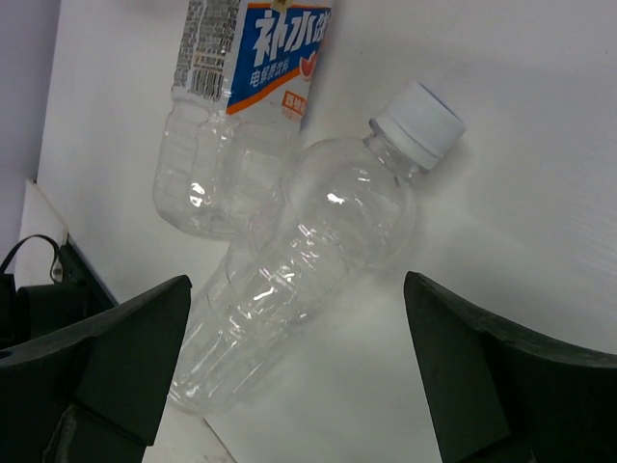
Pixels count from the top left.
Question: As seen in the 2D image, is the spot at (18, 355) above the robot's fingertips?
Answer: No.

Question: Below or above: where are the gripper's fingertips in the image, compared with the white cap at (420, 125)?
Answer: In the image, the gripper's fingertips are below the white cap at (420, 125).

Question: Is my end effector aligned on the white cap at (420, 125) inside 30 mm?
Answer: No

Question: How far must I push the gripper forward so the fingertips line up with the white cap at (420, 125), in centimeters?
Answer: Around 3.5 cm forward.

